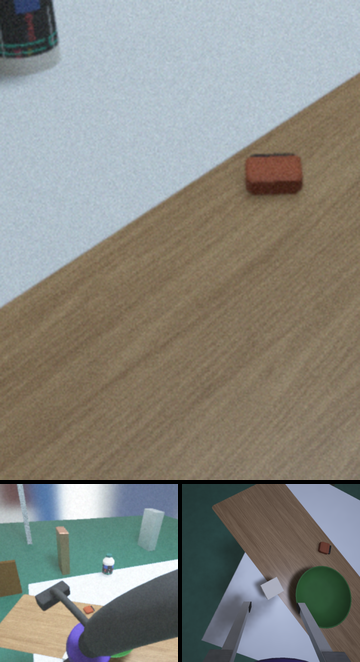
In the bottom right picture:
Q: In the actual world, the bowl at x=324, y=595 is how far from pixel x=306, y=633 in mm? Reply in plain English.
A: 122 mm or so.
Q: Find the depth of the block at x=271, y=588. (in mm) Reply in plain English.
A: 211 mm.
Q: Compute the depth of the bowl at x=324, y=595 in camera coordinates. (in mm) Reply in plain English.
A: The depth is 277 mm.
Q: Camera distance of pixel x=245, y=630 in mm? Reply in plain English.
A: Maybe 236 mm.
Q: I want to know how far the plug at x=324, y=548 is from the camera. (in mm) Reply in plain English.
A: Looks like 293 mm.
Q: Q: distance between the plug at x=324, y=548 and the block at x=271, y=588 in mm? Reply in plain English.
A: About 219 mm apart.
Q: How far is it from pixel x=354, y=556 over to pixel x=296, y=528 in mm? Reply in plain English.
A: They're about 221 mm apart.
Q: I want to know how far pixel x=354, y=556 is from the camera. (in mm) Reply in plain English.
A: Depth: 318 mm.
